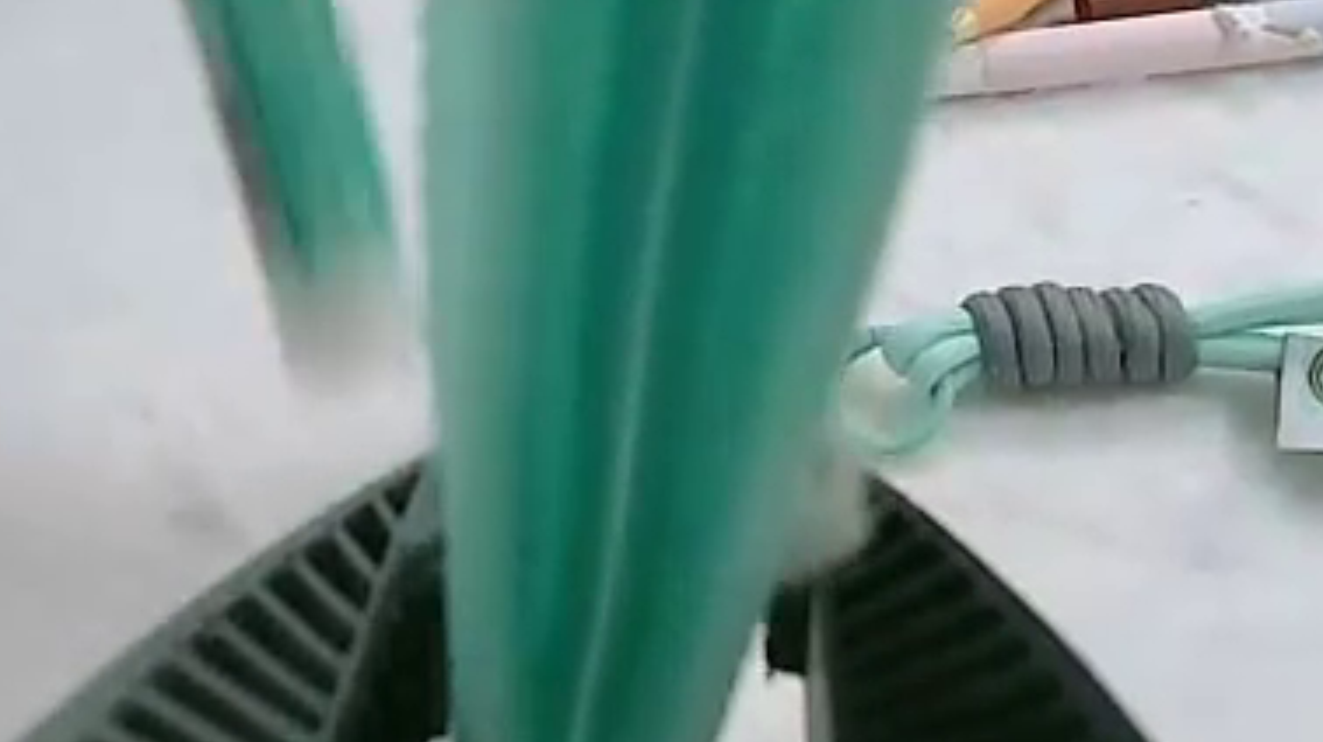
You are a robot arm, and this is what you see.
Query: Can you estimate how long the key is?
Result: not in the image
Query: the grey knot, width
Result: ~1.8 centimeters
